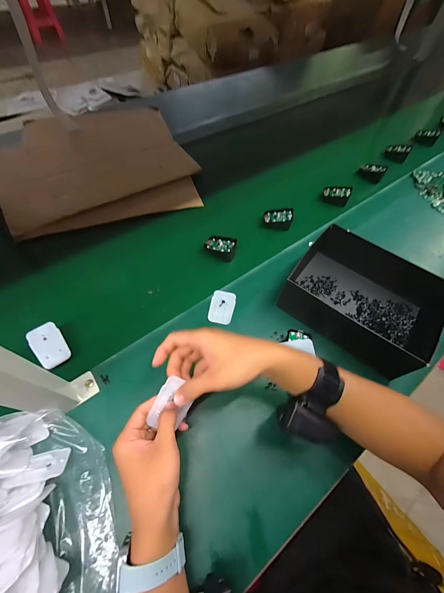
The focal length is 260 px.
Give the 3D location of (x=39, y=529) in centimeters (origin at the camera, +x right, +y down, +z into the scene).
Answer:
(-20.7, 26.4, 29.1)

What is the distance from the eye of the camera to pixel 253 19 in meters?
1.582

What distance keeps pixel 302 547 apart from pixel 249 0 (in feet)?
9.042

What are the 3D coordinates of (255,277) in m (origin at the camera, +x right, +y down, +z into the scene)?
(0.068, -0.038, 0.520)

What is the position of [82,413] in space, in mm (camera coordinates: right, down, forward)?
(-206, 173, 379)

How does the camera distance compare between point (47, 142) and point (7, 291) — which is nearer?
point (7, 291)

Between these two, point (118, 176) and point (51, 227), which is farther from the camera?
point (118, 176)

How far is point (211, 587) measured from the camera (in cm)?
26.7

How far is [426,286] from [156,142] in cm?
79.1

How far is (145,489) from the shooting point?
0.272 metres

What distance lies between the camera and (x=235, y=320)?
0.470 m

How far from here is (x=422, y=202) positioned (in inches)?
27.21

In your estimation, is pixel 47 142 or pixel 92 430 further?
pixel 47 142

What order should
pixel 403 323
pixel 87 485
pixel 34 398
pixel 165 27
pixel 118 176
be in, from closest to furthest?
pixel 34 398, pixel 87 485, pixel 403 323, pixel 118 176, pixel 165 27

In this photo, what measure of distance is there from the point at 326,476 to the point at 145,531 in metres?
0.247

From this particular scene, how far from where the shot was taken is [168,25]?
5.702 ft

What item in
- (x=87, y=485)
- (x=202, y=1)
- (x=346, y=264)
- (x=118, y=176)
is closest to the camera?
(x=87, y=485)

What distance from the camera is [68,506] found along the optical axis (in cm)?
32.9

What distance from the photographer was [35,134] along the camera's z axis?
73.9 centimetres

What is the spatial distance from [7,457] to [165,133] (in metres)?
0.874

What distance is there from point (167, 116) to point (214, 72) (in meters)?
1.055

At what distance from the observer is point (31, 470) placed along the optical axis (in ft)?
1.076

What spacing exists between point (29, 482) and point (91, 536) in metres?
0.102
